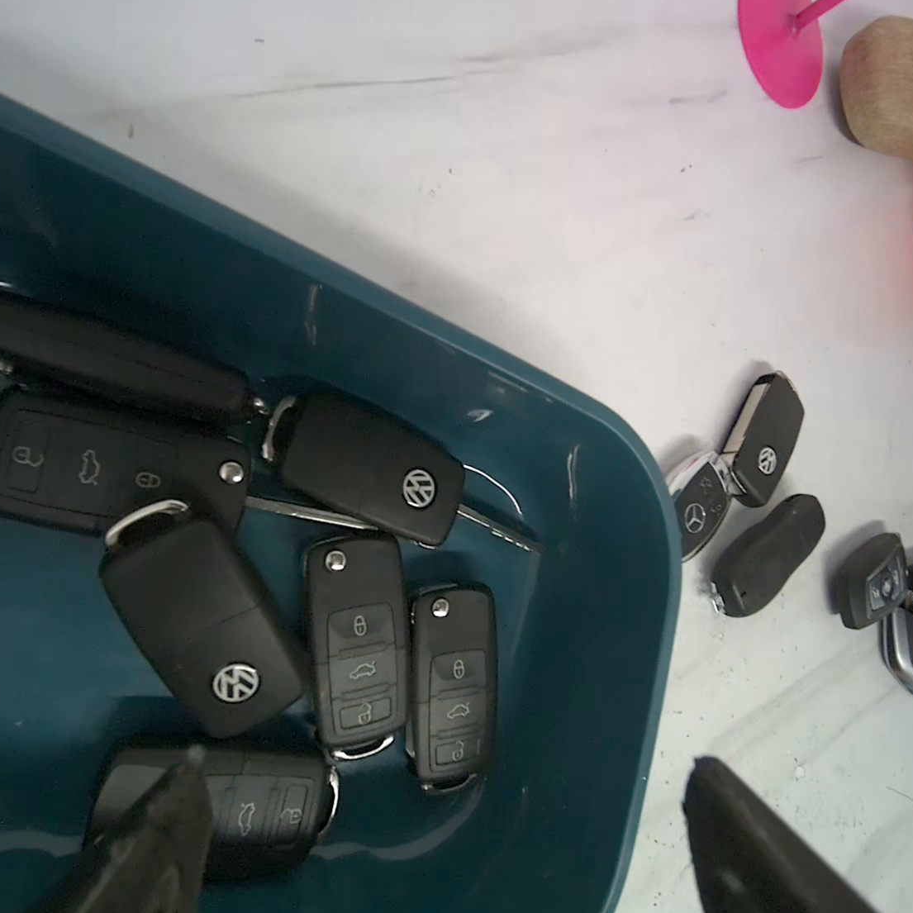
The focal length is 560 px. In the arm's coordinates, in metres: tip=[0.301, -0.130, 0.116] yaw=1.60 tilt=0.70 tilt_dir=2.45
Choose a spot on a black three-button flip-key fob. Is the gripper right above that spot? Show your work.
Black three-button flip-key fob: pixel (352, 567)
Spot straight below the gripper: (308, 660)
Offset right in the image: about 0.014 m
Offset up in the image: about 0.024 m
Image right, in the arm's axes = (cos(yaw), sin(yaw)) = (cos(1.60), sin(1.60)) = (-0.029, 1.000)
Image up, in the arm's axes = (-sin(yaw), cos(yaw)) = (-1.000, -0.029)
Move = offset right * image right + offset up * image up = 0.014 * (-0.029, 1.000) + 0.024 * (-1.000, -0.029) = (-0.024, 0.013) m
Goal = tip + move = (0.301, -0.130) + (-0.024, 0.013) = (0.277, -0.117) m
Length of the move = sqrt((-0.024)^2 + 0.013^2) = 0.027 m
Lined up (within 0.02 m)? 0.027 >= 0.02, so no
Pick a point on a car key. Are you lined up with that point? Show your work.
Car key: pixel (192, 601)
Spot straight below the gripper: (308, 660)
Offset right in the image: about -0.032 m
Offset up in the image: about 0.020 m
Image right, in the arm's axes = (cos(yaw), sin(yaw)) = (cos(1.60), sin(1.60)) = (-0.029, 1.000)
Image up, in the arm's axes = (-sin(yaw), cos(yaw)) = (-1.000, -0.029)
Move = offset right * image right + offset up * image up = -0.032 * (-0.029, 1.000) + 0.020 * (-1.000, -0.029) = (-0.019, -0.033) m
Goal = tip + move = (0.301, -0.130) + (-0.019, -0.033) = (0.282, -0.163) m
Length of the move = sqrt((-0.019)^2 + (-0.033)^2) = 0.038 m
Lined up (within 0.02 m)? 0.038 >= 0.02, so no
